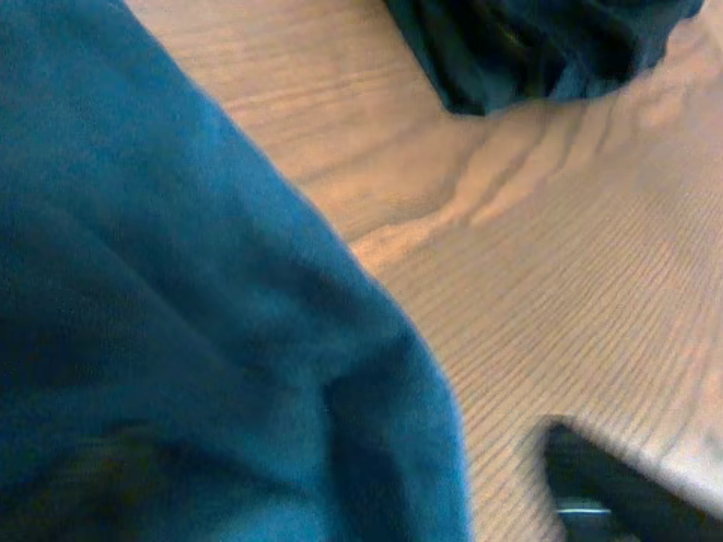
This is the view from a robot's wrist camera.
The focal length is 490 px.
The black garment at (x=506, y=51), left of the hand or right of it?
right
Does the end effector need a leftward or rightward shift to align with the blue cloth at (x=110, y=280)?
left
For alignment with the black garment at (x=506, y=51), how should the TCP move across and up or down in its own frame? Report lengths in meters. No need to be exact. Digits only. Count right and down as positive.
0.08, -0.06
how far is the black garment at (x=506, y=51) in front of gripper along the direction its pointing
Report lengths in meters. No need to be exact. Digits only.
0.20
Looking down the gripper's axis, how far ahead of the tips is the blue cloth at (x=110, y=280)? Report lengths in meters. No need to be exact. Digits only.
0.06
